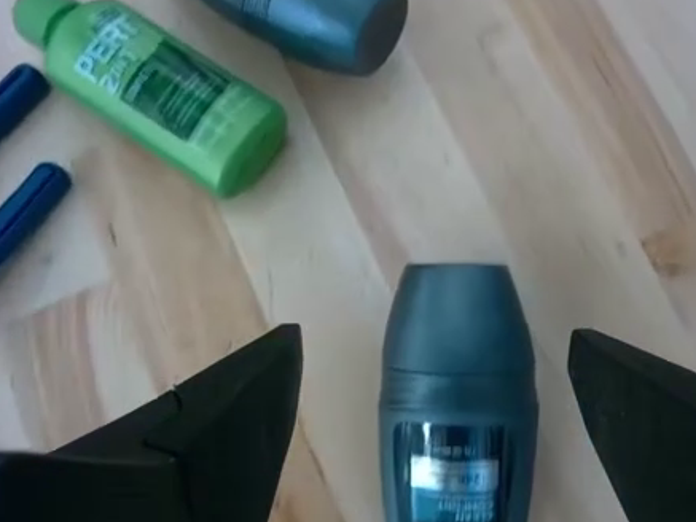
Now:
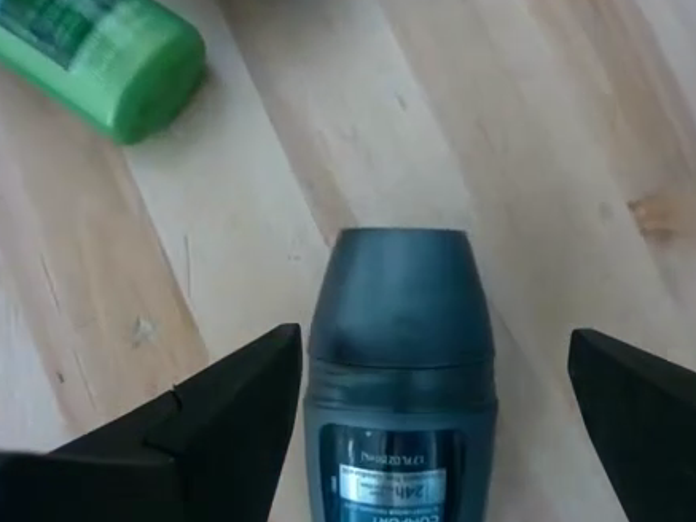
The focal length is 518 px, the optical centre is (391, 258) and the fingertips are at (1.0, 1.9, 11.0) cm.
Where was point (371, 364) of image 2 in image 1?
[431, 372]
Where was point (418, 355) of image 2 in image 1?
[469, 365]
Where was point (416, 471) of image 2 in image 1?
[474, 461]
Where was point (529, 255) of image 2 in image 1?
[560, 285]
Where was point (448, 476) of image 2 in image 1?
[500, 466]
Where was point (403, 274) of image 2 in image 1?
[458, 300]
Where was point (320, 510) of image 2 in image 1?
[393, 497]
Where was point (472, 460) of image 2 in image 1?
[519, 453]
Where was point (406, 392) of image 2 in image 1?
[461, 395]
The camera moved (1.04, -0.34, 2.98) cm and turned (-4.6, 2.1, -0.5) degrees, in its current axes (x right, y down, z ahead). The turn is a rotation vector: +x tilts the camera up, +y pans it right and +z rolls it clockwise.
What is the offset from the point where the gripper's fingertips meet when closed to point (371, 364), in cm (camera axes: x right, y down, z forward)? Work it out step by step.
In image 1: (431, 372)
Lens distortion: small
Corrected for the turn = (431, 372) rotated by (4.6, -2.1, 0.5) degrees = (411, 329)
Parallax in x = 411 − 371 = 40 px
Pixels from centre = 411 − 391 = 20 px
Depth = (focal length × move right − pixels from centre × move ahead) ÷ parallax = (518 × 1.04 − 20 × 2.98) ÷ 40 = (538.72 − 59.6) ÷ 40 = 479.12 ÷ 40 = 12.0 cm
Right of the camera = (x − centre x) × depth ÷ focal length = (371 − 391) × 12.0 ÷ 518 = -0.5 cm
Down from the camera = (y − centre y) × depth ÷ focal length = (364 − 258) × 12.0 ÷ 518 = 2.5 cm
Offset = (right, down, depth) − fingertips = (-0.5, 2.5, 12.0) − (1.0, 1.9, 11.0) = (-1.5, 0.6, 1.0) cm
Would closing now pinch that exact spot? maybe
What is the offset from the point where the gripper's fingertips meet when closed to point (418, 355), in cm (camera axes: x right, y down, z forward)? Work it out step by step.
In image 1: (469, 365)
Lens distortion: small
Corrected for the turn = (469, 365) rotated by (4.6, -2.1, 0.5) degrees = (448, 322)
Parallax in y = 322 − 355 = -33 px
Pixels from centre = 322 − 258 = 64 px
Depth = (focal length × move down − pixels from centre × move ahead) ÷ parallax = (518 × (-0.34) − 64 × 2.98) ÷ (-33) = (-176.12 − 190.72) ÷ (-33) = -366.84 ÷ (-33) = 11.1 cm
Right of the camera = (x − centre x) × depth ÷ focal length = (418 − 391) × 11.1 ÷ 518 = 0.6 cm
Down from the camera = (y − centre y) × depth ÷ focal length = (355 − 258) × 11.1 ÷ 518 = 2.1 cm
Offset = (right, down, depth) − fingertips = (0.6, 2.1, 11.1) − (1.0, 1.9, 11.0) = (-0.4, 0.2, 0.1) cm
Would closing now pinch that exact spot? yes
